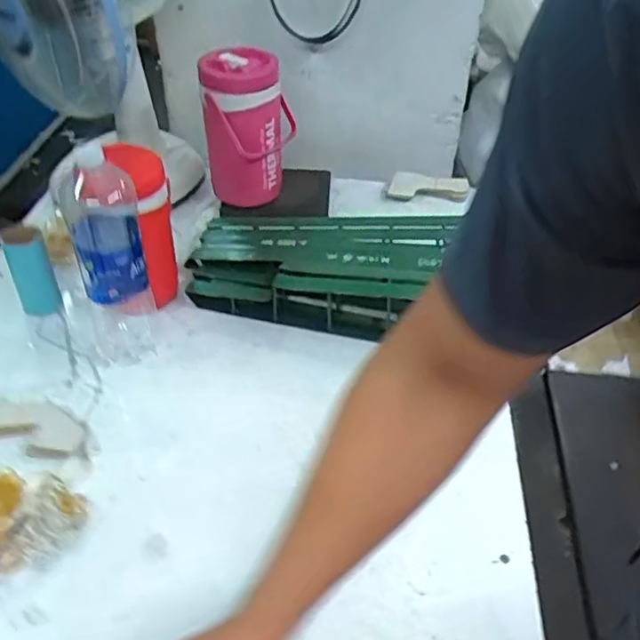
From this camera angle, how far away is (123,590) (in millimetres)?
650

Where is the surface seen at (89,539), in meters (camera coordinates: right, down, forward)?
(-0.256, 0.243, 0.688)

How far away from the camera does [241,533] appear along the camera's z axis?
0.71 m

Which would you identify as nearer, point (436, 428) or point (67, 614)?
point (436, 428)

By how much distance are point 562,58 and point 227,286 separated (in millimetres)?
754

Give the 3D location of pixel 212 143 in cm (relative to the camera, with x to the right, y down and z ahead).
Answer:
(-18.8, -31.0, 108.7)

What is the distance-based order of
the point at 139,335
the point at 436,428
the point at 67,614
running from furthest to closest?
1. the point at 139,335
2. the point at 67,614
3. the point at 436,428

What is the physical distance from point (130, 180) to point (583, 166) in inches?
24.72

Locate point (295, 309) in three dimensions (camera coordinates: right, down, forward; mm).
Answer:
(-39, -16, 981)

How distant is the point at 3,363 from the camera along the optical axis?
0.90m

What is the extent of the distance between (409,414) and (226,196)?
2.814 ft

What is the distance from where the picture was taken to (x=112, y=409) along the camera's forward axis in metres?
0.82

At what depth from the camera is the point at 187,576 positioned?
67.0 centimetres

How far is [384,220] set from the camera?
3.220 ft

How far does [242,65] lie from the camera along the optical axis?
997 mm

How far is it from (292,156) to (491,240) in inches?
35.49

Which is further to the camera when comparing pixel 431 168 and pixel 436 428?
pixel 431 168

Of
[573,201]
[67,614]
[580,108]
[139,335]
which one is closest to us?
[580,108]

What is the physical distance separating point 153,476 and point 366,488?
0.42m

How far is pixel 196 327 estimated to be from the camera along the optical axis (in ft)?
3.13

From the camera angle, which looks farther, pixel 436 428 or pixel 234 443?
pixel 234 443

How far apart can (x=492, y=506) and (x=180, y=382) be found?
0.43 meters

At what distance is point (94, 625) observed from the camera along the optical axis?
0.62m
